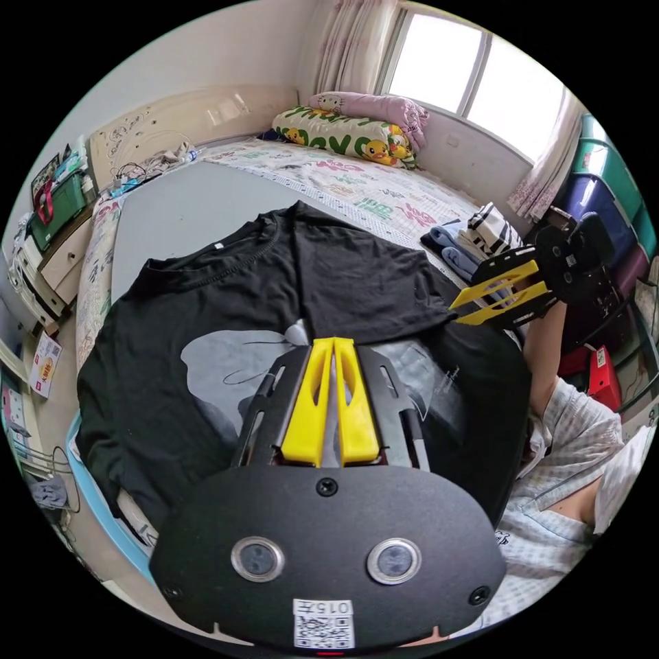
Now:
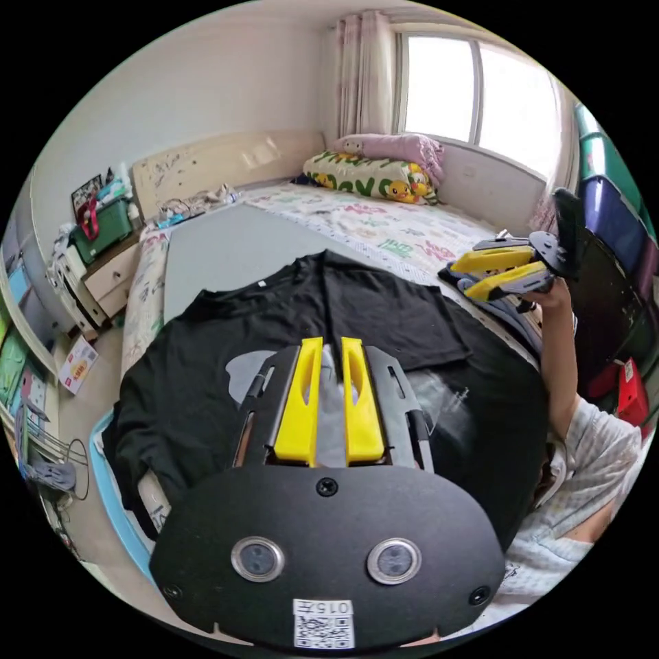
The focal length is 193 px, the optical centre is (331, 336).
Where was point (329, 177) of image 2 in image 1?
[301, 132]
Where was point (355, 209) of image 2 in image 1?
[329, 165]
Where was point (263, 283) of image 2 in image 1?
[220, 246]
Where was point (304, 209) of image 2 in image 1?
[271, 163]
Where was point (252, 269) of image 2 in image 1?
[209, 230]
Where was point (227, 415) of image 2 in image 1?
[189, 416]
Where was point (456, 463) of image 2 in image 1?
[449, 447]
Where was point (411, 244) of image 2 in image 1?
[391, 206]
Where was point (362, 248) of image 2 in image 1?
[337, 205]
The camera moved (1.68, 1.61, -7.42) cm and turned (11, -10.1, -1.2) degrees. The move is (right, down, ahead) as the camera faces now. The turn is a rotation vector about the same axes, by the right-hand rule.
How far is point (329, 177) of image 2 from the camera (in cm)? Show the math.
Same point in image 1: (301, 132)
Lens distortion: too large to triangulate
Depth by eye ≈ 182.7 cm
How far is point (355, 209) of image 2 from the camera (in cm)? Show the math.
Same point in image 1: (329, 165)
Lens distortion: too large to triangulate
Depth by eye ≈ 121.4 cm
